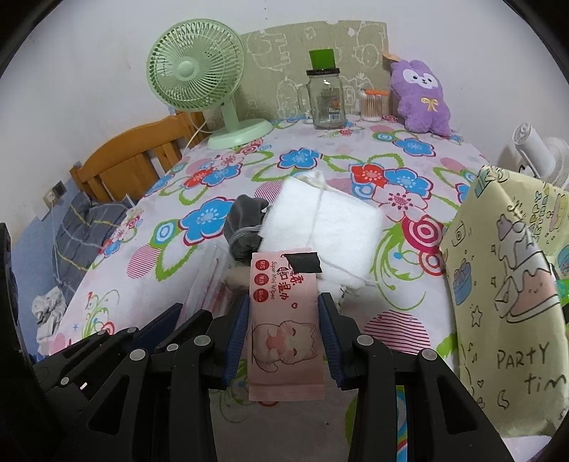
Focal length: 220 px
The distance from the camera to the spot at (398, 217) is 8.3 in.
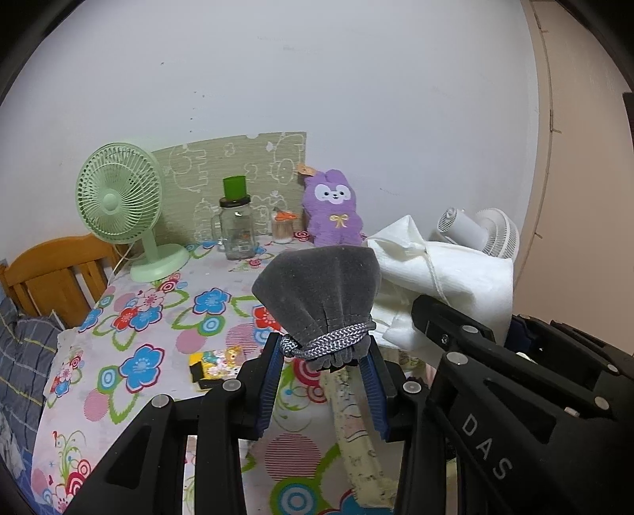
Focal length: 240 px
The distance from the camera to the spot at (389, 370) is 3.4 in.
